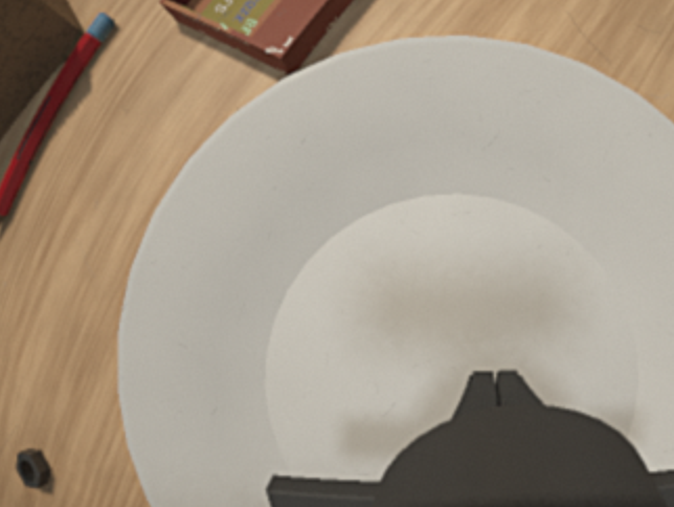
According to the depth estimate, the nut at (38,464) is 176mm from the camera.
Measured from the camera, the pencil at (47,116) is 188mm away.
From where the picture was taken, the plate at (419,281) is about 153mm away.
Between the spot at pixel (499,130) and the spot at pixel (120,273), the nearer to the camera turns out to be the spot at pixel (499,130).
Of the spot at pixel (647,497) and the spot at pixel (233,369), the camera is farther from the spot at pixel (233,369).
